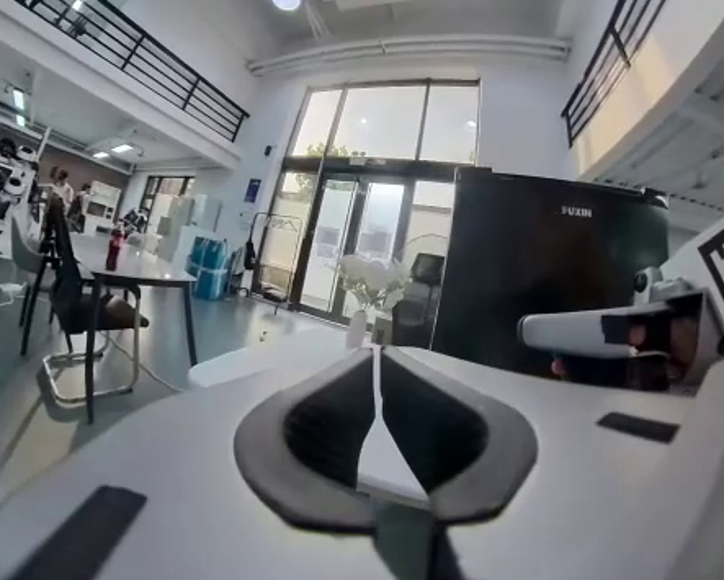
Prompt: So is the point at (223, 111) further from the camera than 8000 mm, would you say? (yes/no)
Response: no

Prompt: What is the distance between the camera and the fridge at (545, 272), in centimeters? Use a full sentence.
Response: In this image, the depth of the fridge at (545, 272) is roughly 34.3 cm.

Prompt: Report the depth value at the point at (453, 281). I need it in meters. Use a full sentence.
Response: From where the picture was taken, the point at (453, 281) is about 0.407 m away.

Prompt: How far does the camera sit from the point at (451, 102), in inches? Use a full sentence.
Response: The distance between the lens and the point at (451, 102) is 127.9 in.

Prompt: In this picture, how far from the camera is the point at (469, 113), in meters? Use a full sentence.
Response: Measured from the camera, the point at (469, 113) is 3.148 m away.

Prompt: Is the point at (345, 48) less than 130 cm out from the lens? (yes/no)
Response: no

